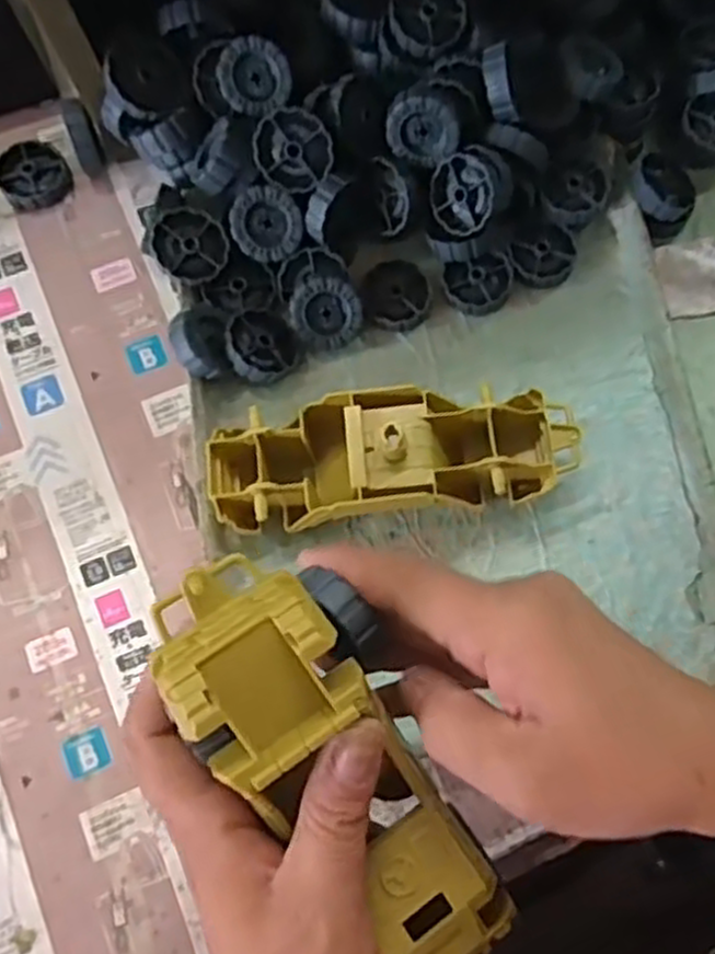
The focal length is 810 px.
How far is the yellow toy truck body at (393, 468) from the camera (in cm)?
40.6
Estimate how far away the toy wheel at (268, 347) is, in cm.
43.3
